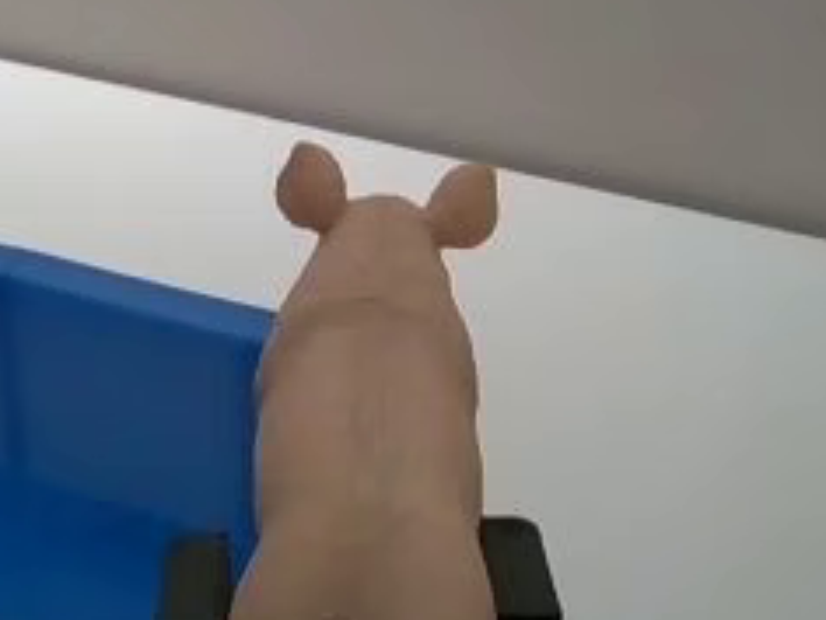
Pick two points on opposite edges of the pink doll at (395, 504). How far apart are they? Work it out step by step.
True span ≈ 2.5 cm
Opposite edges: (258, 490), (481, 513)
Span in the image = √((481 - 258)² + (513 - 490)²) = 224 px
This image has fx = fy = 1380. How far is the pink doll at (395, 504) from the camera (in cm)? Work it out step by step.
Distance = focal length × true span / span in the image = 1380 × 2.5 / 224 = 15.4 cm
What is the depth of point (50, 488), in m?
0.390
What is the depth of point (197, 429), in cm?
36.3
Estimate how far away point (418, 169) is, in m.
0.560
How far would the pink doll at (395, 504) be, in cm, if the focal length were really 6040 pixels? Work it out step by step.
Distance = focal length × true span / span in the image = 6040 × 2.5 / 224 = 67.4 cm
